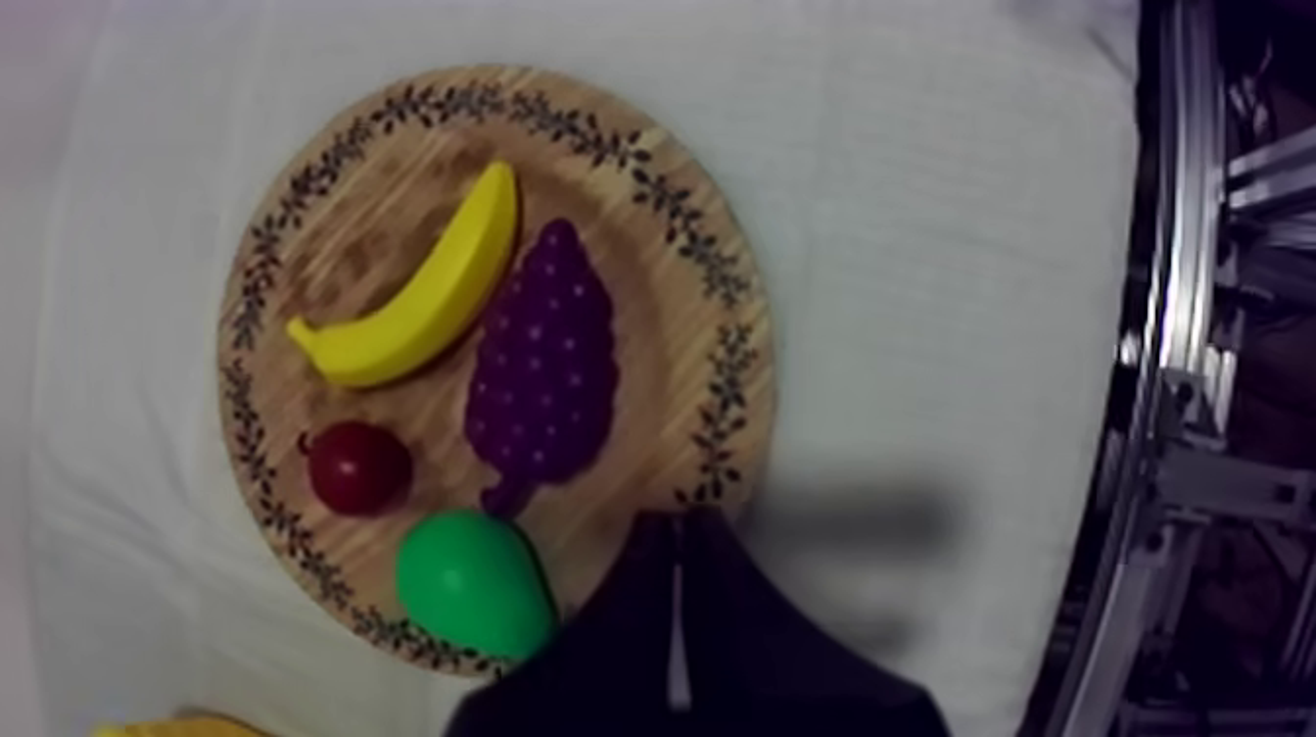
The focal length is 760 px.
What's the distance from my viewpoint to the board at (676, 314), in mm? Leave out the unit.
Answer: 362
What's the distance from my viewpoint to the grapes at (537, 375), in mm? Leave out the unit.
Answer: 329
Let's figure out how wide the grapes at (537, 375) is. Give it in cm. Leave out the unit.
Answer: 6.7
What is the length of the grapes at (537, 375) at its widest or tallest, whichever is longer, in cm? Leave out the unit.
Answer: 14.7
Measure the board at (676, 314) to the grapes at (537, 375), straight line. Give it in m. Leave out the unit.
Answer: 0.076
